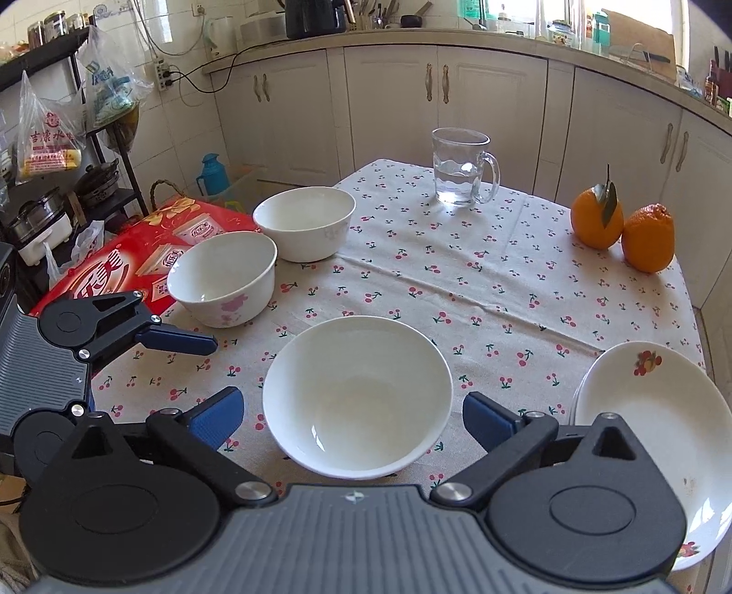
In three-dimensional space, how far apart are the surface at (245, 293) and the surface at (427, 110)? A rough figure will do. 110 cm
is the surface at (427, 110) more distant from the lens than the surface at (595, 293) yep
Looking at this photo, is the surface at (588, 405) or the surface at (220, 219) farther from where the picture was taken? the surface at (220, 219)
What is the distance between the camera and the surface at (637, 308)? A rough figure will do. 28 cm
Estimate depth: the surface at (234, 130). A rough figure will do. 157 cm
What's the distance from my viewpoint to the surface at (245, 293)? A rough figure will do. 27 cm
